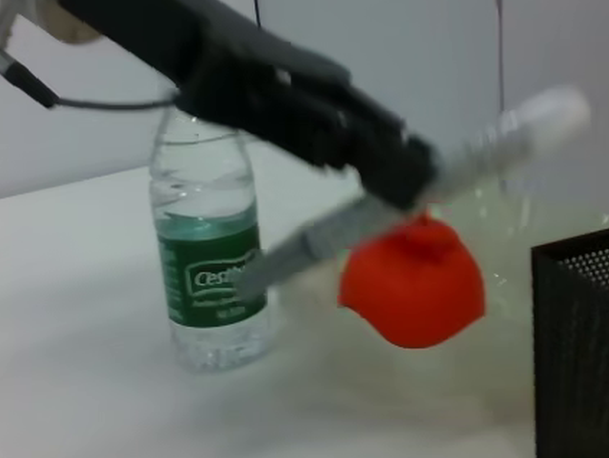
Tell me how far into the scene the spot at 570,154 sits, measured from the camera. The camera is 62.3 centimetres from the spot at 570,154.
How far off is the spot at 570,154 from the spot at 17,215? roughly 51.9 centimetres
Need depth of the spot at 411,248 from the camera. That's 50.4 centimetres.
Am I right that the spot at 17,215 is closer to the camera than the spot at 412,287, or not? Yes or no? No
